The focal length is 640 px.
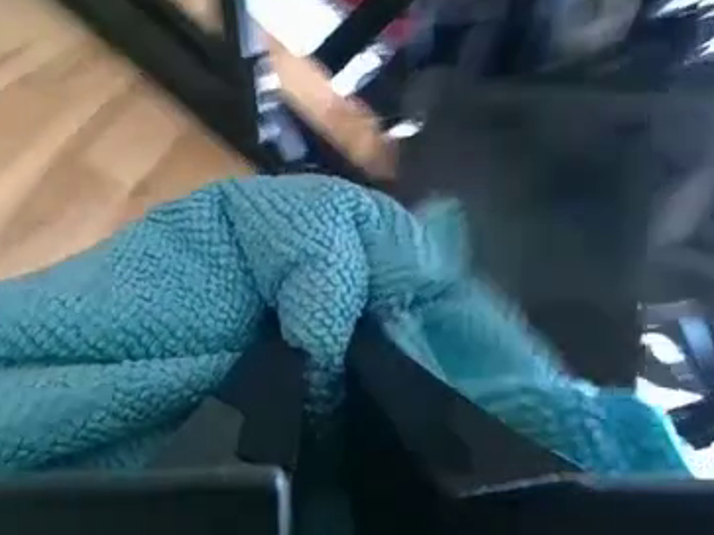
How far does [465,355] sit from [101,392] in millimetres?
57

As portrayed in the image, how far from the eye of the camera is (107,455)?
0.281 feet

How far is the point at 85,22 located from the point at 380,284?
1.133ft

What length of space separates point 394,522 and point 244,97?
0.367 meters

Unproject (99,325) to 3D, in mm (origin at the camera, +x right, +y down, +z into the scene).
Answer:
(-37, 8, 87)

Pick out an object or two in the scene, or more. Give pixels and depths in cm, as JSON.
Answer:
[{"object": "microfiber cloth", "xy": [95, 347], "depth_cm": 8.7}]

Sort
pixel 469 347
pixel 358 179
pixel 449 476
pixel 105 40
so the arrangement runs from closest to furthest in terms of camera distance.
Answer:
pixel 449 476 < pixel 469 347 < pixel 105 40 < pixel 358 179

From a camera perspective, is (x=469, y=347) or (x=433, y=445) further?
(x=469, y=347)

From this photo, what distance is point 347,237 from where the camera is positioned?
0.098 metres

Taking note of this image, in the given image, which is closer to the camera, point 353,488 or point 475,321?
point 353,488

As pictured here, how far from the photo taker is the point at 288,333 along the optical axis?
9.2 cm

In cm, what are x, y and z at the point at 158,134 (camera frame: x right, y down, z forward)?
(-11.9, -7.9, 36.4)

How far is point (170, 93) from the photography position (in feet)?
1.264

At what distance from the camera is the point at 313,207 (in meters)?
0.098

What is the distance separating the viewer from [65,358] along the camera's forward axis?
87mm

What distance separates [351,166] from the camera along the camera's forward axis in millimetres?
457

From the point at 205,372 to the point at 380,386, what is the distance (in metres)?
0.027

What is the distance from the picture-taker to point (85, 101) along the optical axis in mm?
335
